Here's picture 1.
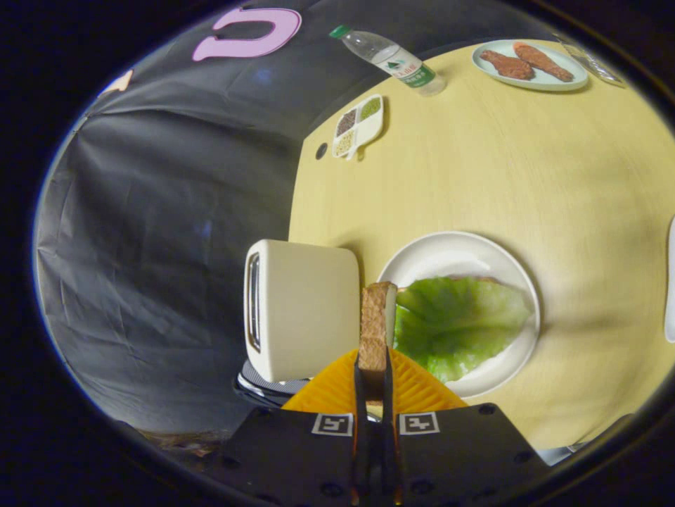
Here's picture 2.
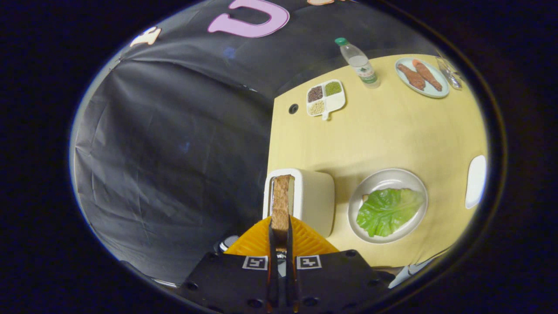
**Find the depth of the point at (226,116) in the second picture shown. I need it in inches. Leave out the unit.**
27

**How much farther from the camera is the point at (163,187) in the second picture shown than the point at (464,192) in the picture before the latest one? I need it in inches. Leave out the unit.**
10

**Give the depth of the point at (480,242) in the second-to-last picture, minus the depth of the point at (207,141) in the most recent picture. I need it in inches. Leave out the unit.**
-17

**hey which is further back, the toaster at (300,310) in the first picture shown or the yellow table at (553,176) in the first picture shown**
toaster

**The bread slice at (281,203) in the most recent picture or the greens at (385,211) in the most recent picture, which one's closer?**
bread slice

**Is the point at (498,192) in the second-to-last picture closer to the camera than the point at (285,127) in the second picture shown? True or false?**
True.

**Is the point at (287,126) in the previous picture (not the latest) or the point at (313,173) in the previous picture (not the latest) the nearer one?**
point at (313,173) in the previous picture (not the latest)

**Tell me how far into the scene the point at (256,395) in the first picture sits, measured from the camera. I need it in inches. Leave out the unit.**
25

